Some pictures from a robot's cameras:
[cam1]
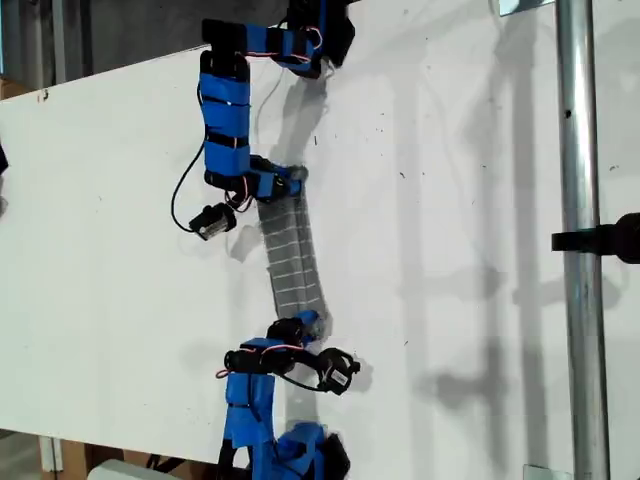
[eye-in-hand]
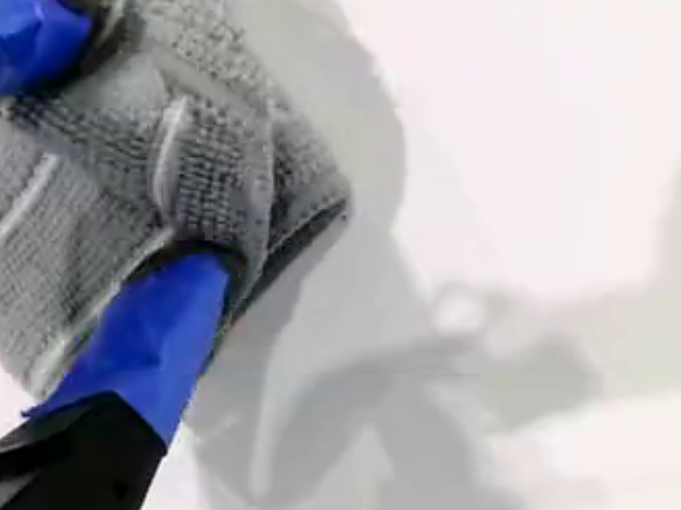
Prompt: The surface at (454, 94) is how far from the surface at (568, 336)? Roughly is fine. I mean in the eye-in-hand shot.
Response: about 5 cm

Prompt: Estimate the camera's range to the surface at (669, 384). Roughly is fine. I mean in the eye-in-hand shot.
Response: about 16 cm

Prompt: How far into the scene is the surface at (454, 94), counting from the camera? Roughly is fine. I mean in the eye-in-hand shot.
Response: about 16 cm

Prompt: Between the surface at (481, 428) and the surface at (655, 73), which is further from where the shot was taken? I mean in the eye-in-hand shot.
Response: the surface at (481, 428)

